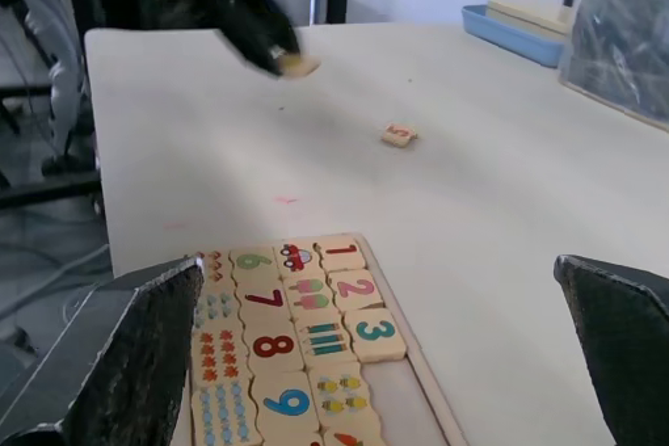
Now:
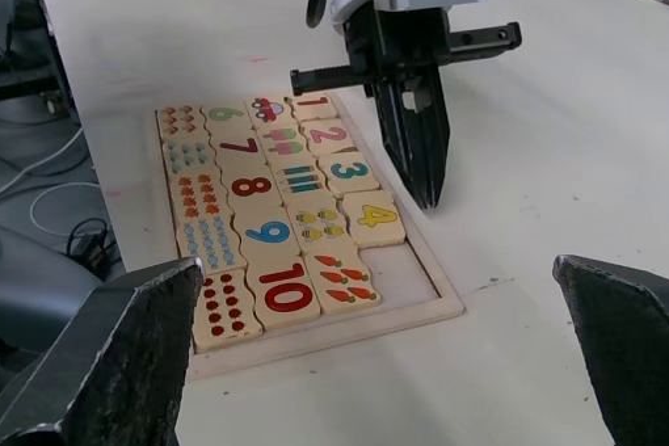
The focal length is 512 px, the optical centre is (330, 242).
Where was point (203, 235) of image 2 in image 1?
[219, 403]
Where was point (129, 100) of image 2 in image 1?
[161, 241]
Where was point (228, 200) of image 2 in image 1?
[249, 361]
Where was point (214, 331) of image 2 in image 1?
out of view
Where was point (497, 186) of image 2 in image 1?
[532, 352]
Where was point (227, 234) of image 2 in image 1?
[244, 402]
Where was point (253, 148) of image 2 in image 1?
[278, 302]
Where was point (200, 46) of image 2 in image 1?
[235, 185]
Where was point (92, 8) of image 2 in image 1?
[138, 144]
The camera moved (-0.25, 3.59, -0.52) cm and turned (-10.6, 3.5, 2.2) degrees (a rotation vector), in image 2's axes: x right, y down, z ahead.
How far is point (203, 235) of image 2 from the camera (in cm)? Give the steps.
In image 1: (219, 403)
Lens distortion: small
Without the rotation = (219, 403) rotated by (10.6, -3.5, -2.2) degrees = (195, 310)
Parallax in y = 310 - 235 = 75 px
Pixels from centre = 310 - 242 = 68 px
Depth = (focal length * move down - pixels from centre * move ahead) / parallax = (512 * 3.59 - 68 * (-0.52)) / 75 = (1838.08 - (-35.36)) / 75 = 1873.44 / 75 = 25.0 cm
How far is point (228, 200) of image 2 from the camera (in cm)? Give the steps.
In image 1: (249, 361)
Lens distortion: small
Without the rotation = (249, 361) rotated by (10.6, -3.5, -2.2) degrees = (222, 269)
Parallax in y = 269 - 200 = 69 px
Pixels from centre = 269 - 242 = 27 px
Depth = (focal length * move down - pixels from centre * move ahead) / parallax = (512 * 3.59 - 27 * (-0.52)) / 69 = (1838.08 - (-14.04)) / 69 = 1852.12 / 69 = 26.8 cm
